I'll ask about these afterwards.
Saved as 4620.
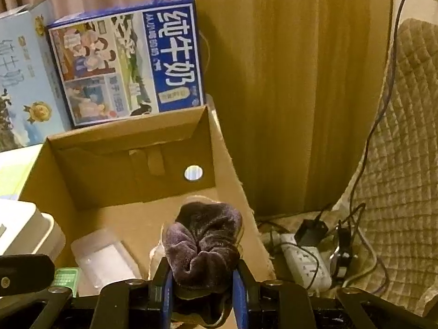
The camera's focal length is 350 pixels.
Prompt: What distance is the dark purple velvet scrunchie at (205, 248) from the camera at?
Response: 0.133 m

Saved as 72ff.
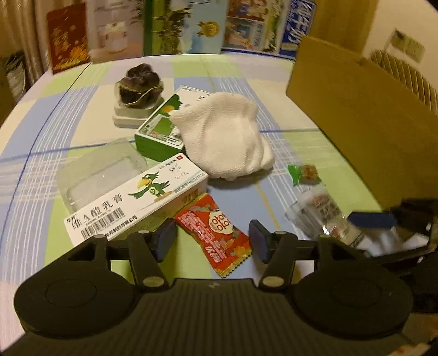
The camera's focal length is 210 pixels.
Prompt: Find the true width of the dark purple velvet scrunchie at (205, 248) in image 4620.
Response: 0.030 m

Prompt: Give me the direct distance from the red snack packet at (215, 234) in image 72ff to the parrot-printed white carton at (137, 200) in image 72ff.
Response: 0.066 m

